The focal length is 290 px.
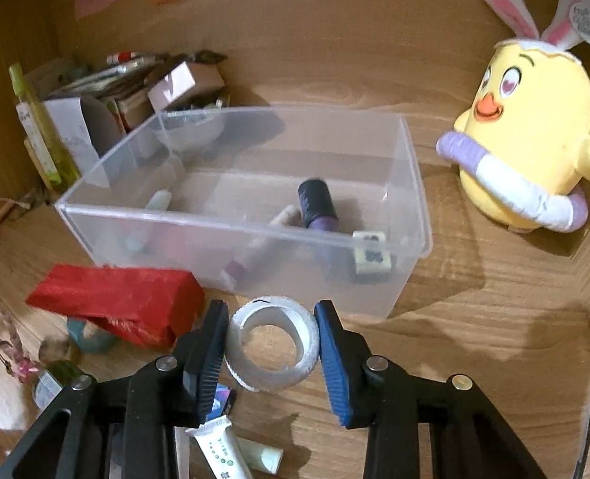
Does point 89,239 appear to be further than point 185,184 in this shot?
No

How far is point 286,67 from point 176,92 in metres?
0.137

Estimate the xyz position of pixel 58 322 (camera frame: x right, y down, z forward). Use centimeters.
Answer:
(-20.4, 7.4, 18.1)

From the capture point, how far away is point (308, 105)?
13.31 inches

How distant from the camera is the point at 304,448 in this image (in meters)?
0.126

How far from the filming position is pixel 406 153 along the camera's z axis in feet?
0.613

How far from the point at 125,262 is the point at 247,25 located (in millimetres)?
300

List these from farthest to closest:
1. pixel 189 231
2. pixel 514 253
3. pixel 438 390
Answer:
1. pixel 514 253
2. pixel 189 231
3. pixel 438 390

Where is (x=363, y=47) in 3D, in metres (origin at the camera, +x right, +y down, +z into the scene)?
(0.083, -0.214, 0.267)

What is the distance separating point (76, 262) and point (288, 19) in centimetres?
35.3

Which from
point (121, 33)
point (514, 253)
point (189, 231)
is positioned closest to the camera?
point (189, 231)

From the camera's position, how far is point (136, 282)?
0.169 m

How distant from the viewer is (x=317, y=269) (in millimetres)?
154

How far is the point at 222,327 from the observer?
0.104m

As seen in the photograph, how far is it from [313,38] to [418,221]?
26.1 centimetres

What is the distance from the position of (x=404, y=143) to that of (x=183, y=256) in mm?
179

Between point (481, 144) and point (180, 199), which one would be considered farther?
point (180, 199)

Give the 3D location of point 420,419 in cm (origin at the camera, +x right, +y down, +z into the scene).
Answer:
(3.8, 5.2, 6.7)

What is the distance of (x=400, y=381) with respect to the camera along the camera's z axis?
0.071m

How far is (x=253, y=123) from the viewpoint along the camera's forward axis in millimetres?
261

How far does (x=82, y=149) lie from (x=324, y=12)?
34.0 cm

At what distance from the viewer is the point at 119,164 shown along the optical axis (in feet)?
0.747

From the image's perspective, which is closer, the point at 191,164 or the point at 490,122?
the point at 490,122
